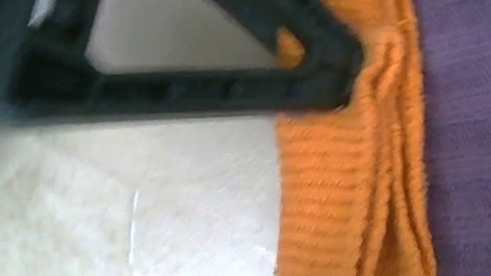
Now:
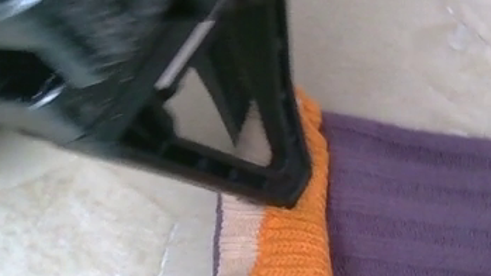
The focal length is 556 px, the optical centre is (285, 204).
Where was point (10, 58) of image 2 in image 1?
moved
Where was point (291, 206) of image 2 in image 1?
moved
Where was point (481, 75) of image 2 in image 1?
out of view
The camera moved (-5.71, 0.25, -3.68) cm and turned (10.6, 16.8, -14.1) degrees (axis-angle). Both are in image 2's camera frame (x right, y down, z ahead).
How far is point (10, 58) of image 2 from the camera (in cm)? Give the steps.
Match in image 1: it moved, so can't triangulate
Depth ~ 9.9 cm
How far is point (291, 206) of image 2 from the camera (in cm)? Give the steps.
Match in image 1: it moved, so can't triangulate
Depth ~ 16.1 cm
